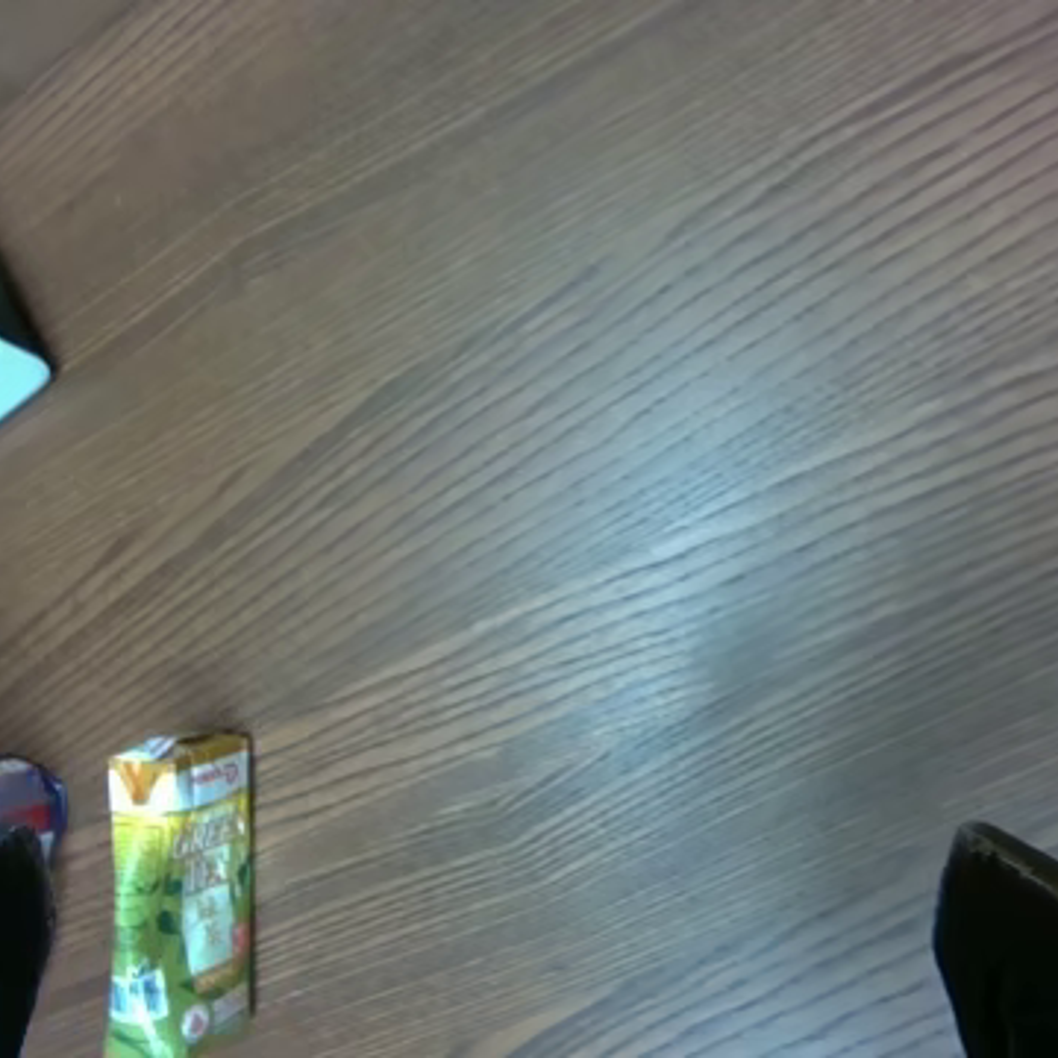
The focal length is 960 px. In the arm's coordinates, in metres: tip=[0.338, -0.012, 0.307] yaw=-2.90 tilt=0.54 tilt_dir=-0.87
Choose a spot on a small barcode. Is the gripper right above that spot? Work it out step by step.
Small barcode: at (139, 1003)
Going straight down, the gripper lands at: (686, 647)
Error right in the picture ≈ -0.218 m
Error up in the picture ≈ -0.147 m
Picture right, in the arm's axes = (cos(yaw), sin(yaw)) = (cos(-2.90), sin(-2.90)) = (-0.971, -0.239)
Picture up, in the arm's axes = (-sin(yaw), cos(yaw)) = (0.239, -0.971)
Move = error right × picture right + error up × picture up = -0.218 × (-0.971, -0.239) + (-0.147) × (0.239, -0.971) = (0.177, 0.195) m
Target = tip + move = (0.338, -0.012) + (0.177, 0.195) = (0.515, 0.183) m
Distance to move = √(0.177² + 0.195²) = 0.263 m
Lined up (within 0.02 m)? 0.263 ≥ 0.02, so no
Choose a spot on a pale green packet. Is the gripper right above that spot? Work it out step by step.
Pale green packet: at (180, 777)
Going straight down, the gripper lands at: (686, 647)
Error right in the picture ≈ -0.209 m
Error up in the picture ≈ -0.057 m
Picture right, in the arm's axes = (cos(yaw), sin(yaw)) = (cos(-2.90), sin(-2.90)) = (-0.971, -0.239)
Picture up, in the arm's axes = (-sin(yaw), cos(yaw)) = (0.239, -0.971)
Move = error right × picture right + error up × picture up = -0.209 × (-0.971, -0.239) + (-0.057) × (0.239, -0.971) = (0.189, 0.105) m
Target = tip + move = (0.338, -0.012) + (0.189, 0.105) = (0.527, 0.093) m
Distance to move = √(0.189² + 0.105²) = 0.216 m
Lined up (within 0.02 m)? 0.216 ≥ 0.02, so no
